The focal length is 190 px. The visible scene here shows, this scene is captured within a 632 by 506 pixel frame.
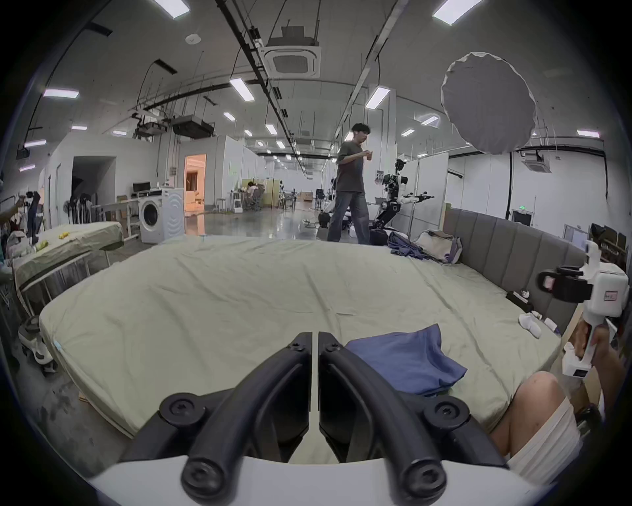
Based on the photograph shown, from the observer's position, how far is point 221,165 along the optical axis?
19.285 ft

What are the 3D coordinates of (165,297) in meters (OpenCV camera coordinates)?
(-0.444, 0.130, 0.424)

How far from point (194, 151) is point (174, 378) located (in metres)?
8.153

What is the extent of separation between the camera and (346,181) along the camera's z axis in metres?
2.540

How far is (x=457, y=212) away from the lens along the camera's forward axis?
1042mm

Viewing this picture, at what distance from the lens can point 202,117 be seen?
5.036 meters

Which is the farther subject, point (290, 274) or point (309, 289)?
point (290, 274)

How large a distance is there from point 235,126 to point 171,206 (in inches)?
233.35

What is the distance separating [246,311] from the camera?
0.445 m

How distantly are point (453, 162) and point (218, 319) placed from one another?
35.298 feet

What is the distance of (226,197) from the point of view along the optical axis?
6.194 metres

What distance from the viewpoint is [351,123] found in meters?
6.162

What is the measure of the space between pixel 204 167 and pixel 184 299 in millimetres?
7534

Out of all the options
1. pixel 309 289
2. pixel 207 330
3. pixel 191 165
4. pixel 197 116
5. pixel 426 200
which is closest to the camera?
pixel 207 330

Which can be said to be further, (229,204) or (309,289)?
(229,204)

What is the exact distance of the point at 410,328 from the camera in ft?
1.381

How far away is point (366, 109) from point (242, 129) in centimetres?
498.6

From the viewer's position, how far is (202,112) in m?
4.902

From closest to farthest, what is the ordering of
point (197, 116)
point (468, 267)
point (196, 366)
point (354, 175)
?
point (196, 366) → point (468, 267) → point (354, 175) → point (197, 116)

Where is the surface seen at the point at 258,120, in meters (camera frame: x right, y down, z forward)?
(-2.354, -5.422, 6.123)

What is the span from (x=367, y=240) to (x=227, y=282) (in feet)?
8.230

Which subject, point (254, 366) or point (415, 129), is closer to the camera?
point (254, 366)

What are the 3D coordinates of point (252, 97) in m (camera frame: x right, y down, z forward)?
(-1.683, -4.160, 3.656)
